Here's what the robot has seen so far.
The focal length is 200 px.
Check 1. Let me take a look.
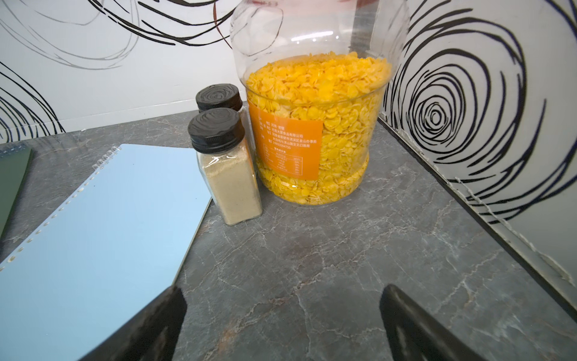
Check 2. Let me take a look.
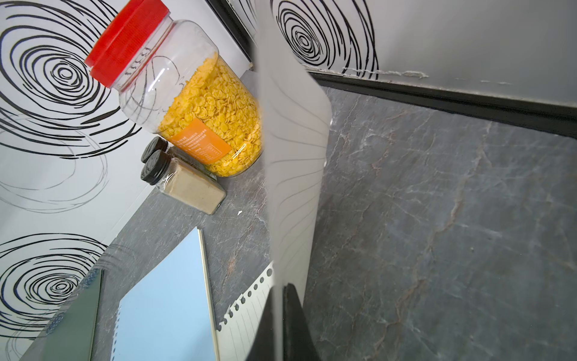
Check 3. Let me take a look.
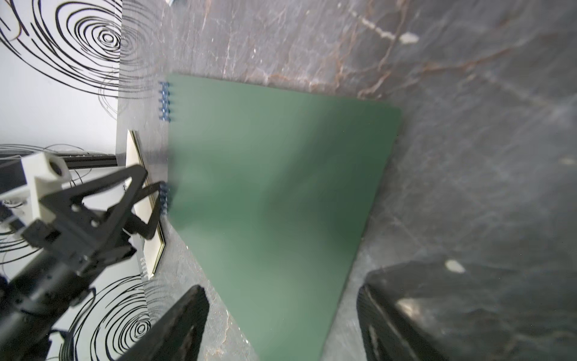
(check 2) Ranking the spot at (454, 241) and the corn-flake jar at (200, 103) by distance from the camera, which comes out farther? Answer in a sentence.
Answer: Seen from the camera, of the spot at (454, 241) and the corn-flake jar at (200, 103) the further one is the corn-flake jar at (200, 103).
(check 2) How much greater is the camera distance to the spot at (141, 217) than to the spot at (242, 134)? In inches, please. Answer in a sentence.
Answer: Compared with the spot at (242, 134), the spot at (141, 217) is farther from the lens by 7.7 inches.
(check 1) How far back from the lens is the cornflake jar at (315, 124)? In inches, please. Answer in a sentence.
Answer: The depth of the cornflake jar at (315, 124) is 6.0 inches.
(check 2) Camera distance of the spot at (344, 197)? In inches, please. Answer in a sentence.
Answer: The image puts the spot at (344, 197) at a depth of 7.9 inches.
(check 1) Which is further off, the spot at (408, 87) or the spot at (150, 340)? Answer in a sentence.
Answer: Between the spot at (408, 87) and the spot at (150, 340), the more distant from the lens is the spot at (408, 87).
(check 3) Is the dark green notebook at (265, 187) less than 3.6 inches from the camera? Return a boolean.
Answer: false
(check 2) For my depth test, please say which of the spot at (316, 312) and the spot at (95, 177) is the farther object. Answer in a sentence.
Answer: Of the spot at (316, 312) and the spot at (95, 177), the one with the larger depth is the spot at (95, 177).
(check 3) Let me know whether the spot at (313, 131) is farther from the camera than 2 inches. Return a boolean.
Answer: true
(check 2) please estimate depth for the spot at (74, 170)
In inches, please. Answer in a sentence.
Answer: The estimated depth of the spot at (74, 170) from the camera is 17.9 inches.
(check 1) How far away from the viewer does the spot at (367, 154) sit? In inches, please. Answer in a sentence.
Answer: The spot at (367, 154) appears at a camera distance of 9.0 inches.
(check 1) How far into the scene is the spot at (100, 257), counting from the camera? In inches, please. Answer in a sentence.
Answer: Along the camera's viewing axis, the spot at (100, 257) is 8.1 inches out.
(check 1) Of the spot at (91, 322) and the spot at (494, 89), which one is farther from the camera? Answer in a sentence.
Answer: Between the spot at (494, 89) and the spot at (91, 322), the greater distance from the camera belongs to the spot at (494, 89).
